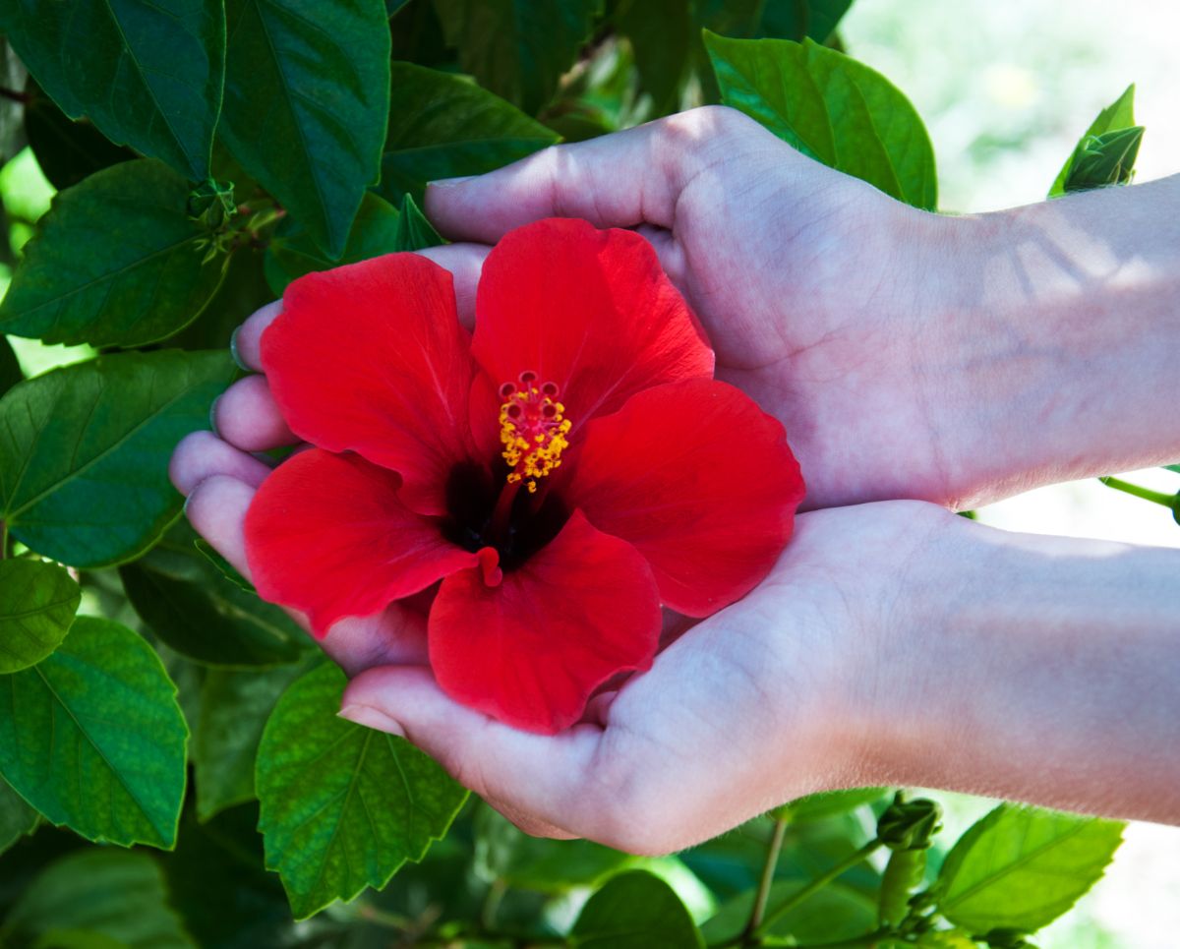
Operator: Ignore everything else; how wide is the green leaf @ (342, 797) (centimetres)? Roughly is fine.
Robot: 5
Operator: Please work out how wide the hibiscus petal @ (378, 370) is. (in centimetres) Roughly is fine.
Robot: 5
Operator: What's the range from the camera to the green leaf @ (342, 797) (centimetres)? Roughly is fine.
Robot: 46
